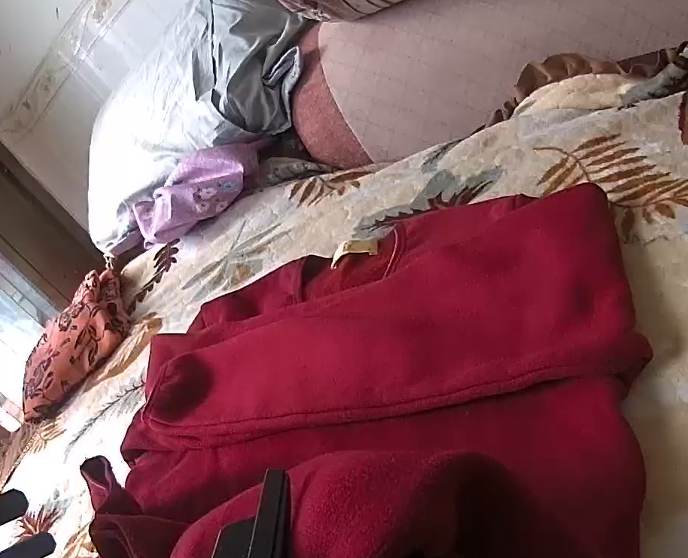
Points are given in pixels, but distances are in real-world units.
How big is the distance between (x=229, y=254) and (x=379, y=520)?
0.544 m

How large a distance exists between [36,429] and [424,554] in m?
0.731

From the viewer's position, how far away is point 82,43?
873 mm

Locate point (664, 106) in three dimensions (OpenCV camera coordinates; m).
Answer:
(0.298, -0.177, 0.339)

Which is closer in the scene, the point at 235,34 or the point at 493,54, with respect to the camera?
the point at 493,54

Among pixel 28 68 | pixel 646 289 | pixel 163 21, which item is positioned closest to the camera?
pixel 646 289

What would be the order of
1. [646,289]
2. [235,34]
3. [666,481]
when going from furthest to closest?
[235,34], [646,289], [666,481]

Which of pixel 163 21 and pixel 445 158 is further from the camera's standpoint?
pixel 163 21

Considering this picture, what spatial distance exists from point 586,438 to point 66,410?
2.127ft

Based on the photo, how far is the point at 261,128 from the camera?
654mm

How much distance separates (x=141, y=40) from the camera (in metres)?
0.856

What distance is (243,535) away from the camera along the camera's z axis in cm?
8.8

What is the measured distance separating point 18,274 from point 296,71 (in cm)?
91.0

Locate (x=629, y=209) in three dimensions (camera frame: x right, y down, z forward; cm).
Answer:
(19.9, -5.8, 28.1)

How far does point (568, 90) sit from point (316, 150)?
0.346 metres

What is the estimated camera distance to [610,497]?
0.150 meters

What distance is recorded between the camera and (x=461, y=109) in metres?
0.524

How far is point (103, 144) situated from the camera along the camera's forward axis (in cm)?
89.5

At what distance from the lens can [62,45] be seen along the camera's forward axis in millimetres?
877

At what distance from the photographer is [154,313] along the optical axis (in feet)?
2.004

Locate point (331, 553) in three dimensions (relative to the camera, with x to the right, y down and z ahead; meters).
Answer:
(-0.002, 0.052, 0.077)

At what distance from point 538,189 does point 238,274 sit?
35.1 centimetres

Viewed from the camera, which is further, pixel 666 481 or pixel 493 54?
pixel 493 54
